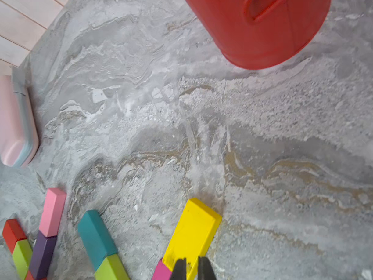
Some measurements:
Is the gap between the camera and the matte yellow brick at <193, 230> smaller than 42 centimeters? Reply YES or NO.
YES
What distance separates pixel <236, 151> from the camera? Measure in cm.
17.5
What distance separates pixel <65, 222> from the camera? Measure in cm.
30.2
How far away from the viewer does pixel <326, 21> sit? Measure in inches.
6.1
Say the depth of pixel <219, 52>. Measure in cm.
20.1
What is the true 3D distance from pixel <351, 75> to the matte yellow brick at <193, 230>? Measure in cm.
15.9
